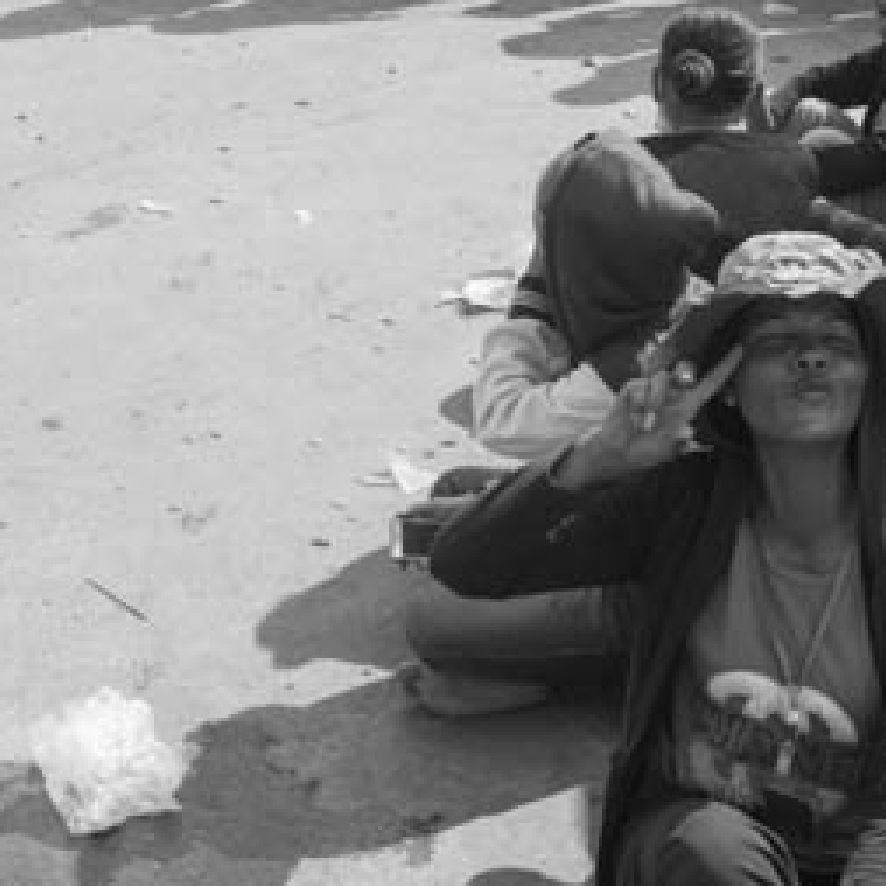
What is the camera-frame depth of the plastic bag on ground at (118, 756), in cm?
322.3
